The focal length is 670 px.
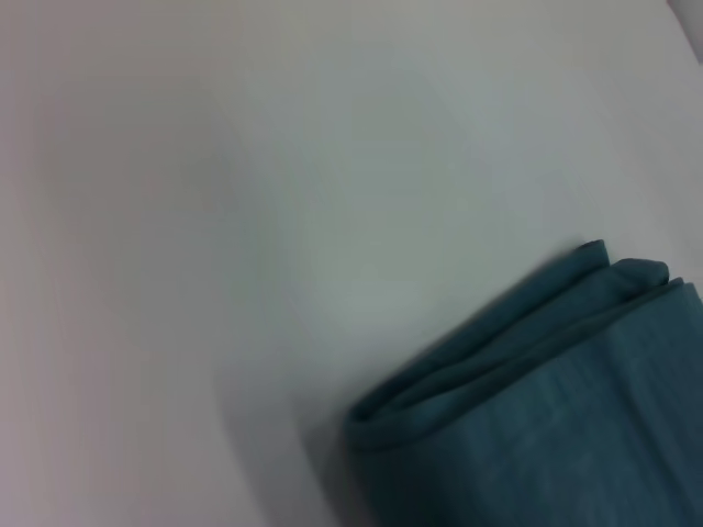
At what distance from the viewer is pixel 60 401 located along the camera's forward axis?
0.545ft

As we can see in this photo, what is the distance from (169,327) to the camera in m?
0.192

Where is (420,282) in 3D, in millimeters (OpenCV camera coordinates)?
(31, 6, 272)

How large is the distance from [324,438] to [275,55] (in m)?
0.148

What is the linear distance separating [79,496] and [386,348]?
11.8 cm

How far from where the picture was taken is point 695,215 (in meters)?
0.505

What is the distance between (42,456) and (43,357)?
2.4 centimetres

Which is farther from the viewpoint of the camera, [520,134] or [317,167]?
[520,134]

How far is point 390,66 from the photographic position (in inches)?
12.32

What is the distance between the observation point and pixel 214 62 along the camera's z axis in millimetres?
241

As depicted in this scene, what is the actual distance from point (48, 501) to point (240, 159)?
0.404 feet

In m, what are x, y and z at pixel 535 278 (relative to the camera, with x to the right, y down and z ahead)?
(0.093, 0.006, 0.326)

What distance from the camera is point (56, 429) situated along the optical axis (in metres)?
0.163

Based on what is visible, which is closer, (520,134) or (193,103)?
(193,103)

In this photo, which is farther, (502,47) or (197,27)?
(502,47)

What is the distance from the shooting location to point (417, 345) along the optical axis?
0.257 metres

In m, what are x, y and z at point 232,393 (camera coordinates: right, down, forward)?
(-0.033, 0.037, 0.198)

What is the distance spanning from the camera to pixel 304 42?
0.913ft

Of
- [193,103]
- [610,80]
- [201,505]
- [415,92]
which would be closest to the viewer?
[201,505]

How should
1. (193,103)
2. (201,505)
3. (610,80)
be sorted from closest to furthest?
(201,505), (193,103), (610,80)

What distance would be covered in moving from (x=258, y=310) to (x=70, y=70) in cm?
9.1

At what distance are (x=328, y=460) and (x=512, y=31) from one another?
1.000ft

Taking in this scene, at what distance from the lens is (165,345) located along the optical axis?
0.189m
